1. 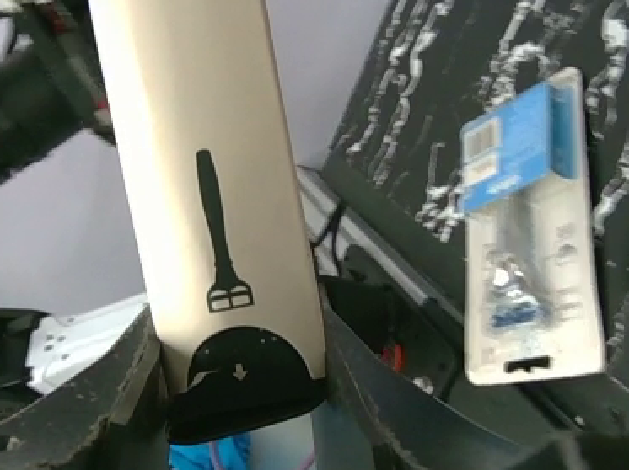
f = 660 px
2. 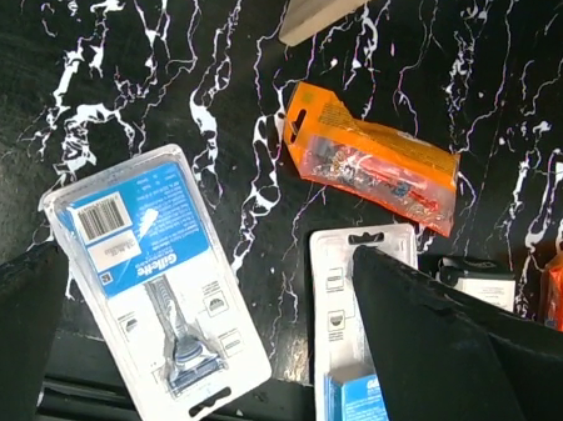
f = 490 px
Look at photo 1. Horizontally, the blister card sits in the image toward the right.
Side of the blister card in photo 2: left.
